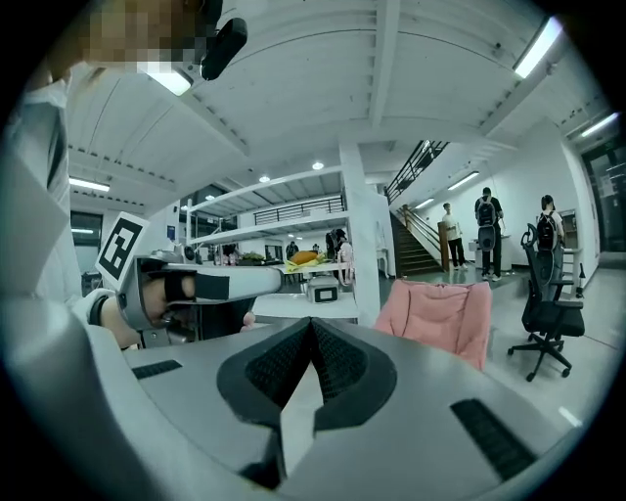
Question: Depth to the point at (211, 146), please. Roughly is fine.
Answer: 170 centimetres

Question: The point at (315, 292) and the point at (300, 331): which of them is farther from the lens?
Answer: The point at (315, 292)

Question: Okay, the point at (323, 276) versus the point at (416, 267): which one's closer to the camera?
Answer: The point at (323, 276)

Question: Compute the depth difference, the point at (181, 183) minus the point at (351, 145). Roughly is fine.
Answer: 66 centimetres

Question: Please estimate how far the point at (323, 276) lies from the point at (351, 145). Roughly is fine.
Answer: 167 centimetres

